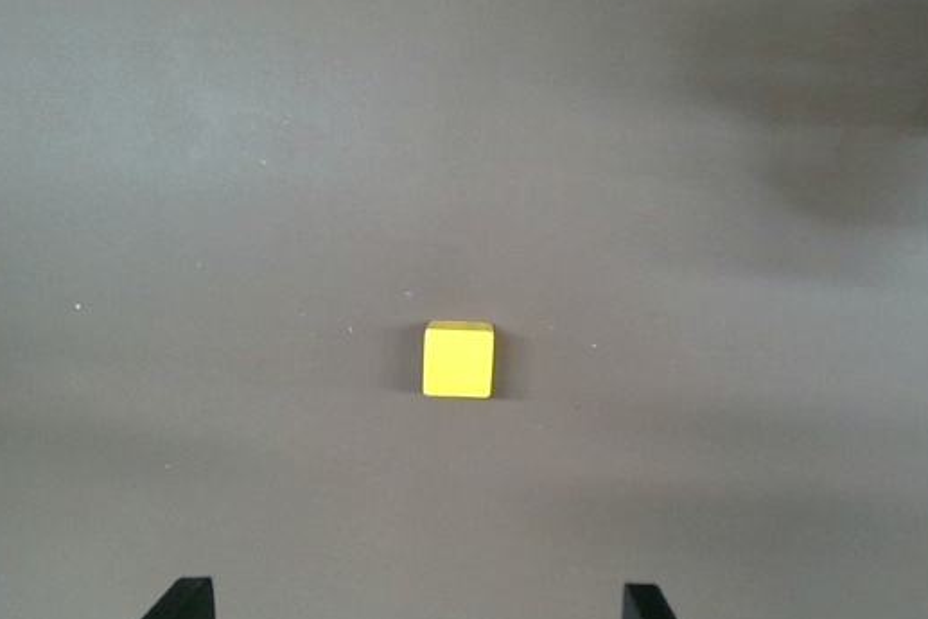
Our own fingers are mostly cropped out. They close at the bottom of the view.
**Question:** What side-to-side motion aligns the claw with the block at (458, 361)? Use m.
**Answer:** Should be 0.005 m to the right.

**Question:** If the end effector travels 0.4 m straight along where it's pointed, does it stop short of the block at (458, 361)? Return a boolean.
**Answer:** false

